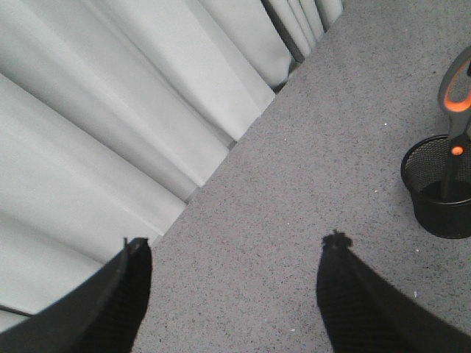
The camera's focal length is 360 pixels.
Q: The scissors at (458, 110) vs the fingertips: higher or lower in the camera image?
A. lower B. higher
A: B. higher
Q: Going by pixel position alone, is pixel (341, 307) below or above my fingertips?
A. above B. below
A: B. below
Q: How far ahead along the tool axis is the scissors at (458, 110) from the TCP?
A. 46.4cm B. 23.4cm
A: B. 23.4cm
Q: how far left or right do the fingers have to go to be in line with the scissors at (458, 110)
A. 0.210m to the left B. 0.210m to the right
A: B. 0.210m to the right
